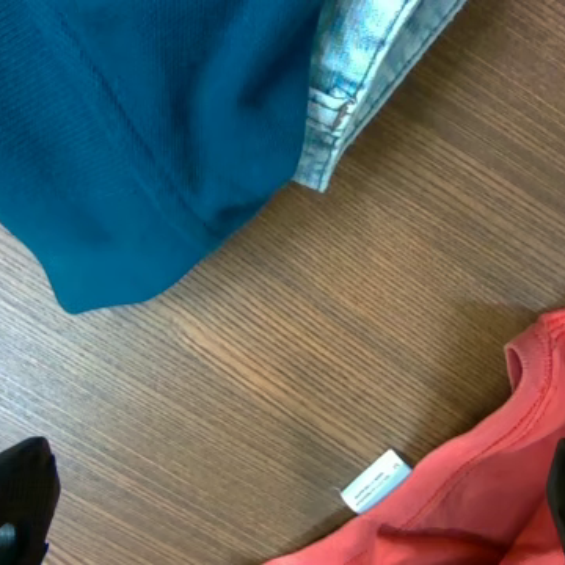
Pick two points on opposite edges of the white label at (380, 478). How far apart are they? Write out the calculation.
Physical size ≈ 3.4 cm
Edge pixels: (348, 507), (402, 459)
Apparent size = √((402 − 348)² + (507 − 459)²) = 72 px
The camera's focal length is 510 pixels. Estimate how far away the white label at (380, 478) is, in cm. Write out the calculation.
Depth = focal length × physical size ÷ apparent size = 510 × 3.4 ÷ 72 = 24.1 cm
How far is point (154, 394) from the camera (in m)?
0.231
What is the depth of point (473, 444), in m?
0.221
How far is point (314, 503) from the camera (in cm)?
24.0
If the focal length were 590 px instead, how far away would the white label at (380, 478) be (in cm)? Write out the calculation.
Depth = focal length × physical size ÷ apparent size = 590 × 3.4 ÷ 72 = 27.9 cm
